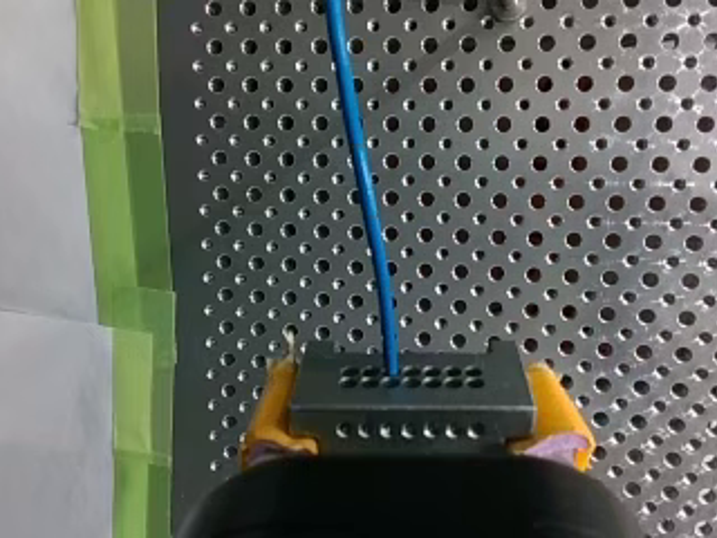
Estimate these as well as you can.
Input: In terms of depth, which comes first from the camera: the spot at pixel (252, 77) or the spot at pixel (36, 395)?
a) the spot at pixel (36, 395)
b) the spot at pixel (252, 77)
Output: b)
Input: What is the distance between the camera and the spot at pixel (709, 413)?
a) 0.15 meters
b) 0.35 meters
c) 0.23 meters
d) 0.10 meters
Output: b)
Input: The spot at pixel (621, 478) — depth?
a) 0.37 meters
b) 0.20 meters
Output: a)
Input: How far is the spot at pixel (350, 240) from me, looking through this camera?
a) 0.39 meters
b) 0.25 meters
Output: a)
Input: Distance of the spot at pixel (258, 164) from the lens?
a) 0.19 meters
b) 0.09 meters
c) 0.39 meters
Output: c)
Input: If I drew a straight line from the spot at pixel (350, 240) to the spot at pixel (36, 395), how long would it be?
a) 0.06 meters
b) 0.47 meters
c) 0.24 meters
d) 0.12 meters
Output: c)
Input: Give me the range from the camera to the spot at pixel (193, 451).
a) 0.84 meters
b) 0.43 meters
Output: b)
